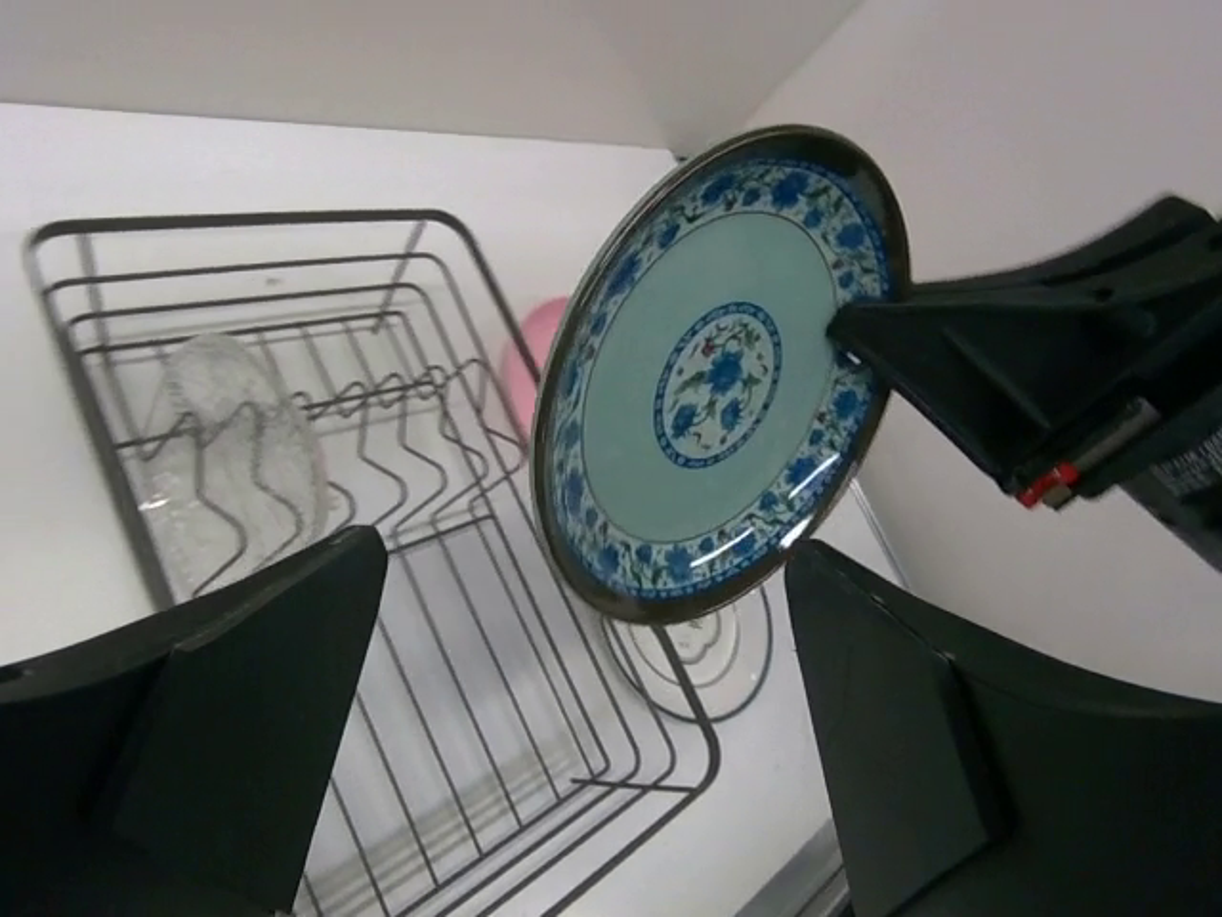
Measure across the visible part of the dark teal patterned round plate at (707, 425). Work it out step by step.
Physical size ≈ 14.4 cm
Edge pixels: (624, 620), (813, 130)
Size in the image = √((813 - 624)² + (620 - 130)²) = 525 px
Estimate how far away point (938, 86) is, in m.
0.748
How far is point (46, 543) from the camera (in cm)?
39.8
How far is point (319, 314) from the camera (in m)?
0.546
